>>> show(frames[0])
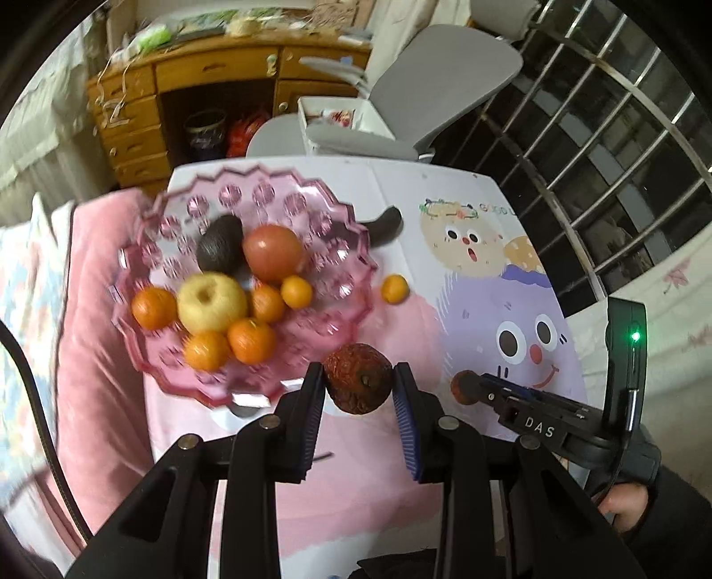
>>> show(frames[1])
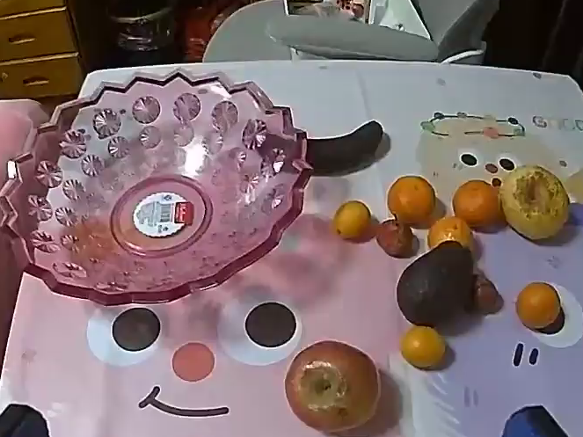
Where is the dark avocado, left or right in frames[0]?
left
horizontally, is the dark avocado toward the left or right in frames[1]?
right
